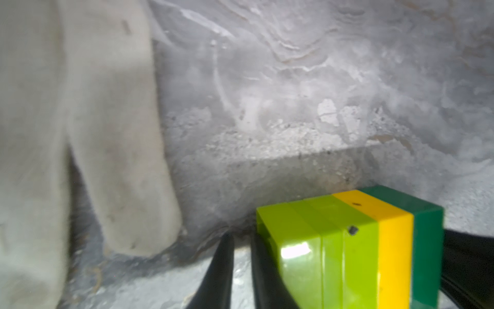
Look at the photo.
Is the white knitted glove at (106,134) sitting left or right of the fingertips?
left
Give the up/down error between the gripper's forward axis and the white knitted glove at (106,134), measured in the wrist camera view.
0.062 m up
